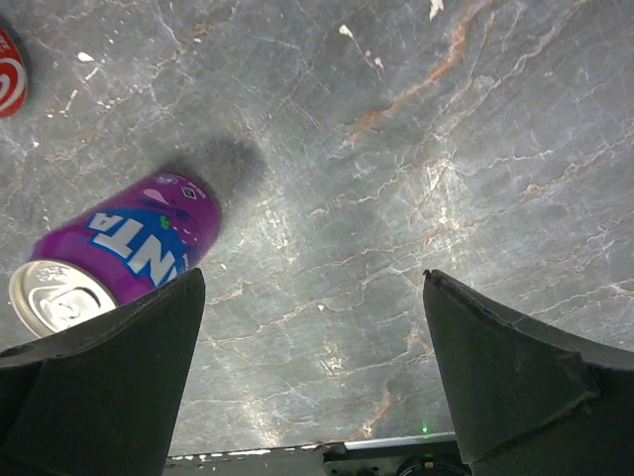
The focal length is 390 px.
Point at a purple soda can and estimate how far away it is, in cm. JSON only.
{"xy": [153, 232], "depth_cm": 19.8}
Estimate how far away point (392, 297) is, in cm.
28.2
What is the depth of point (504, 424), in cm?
8.4
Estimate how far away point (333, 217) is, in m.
0.261
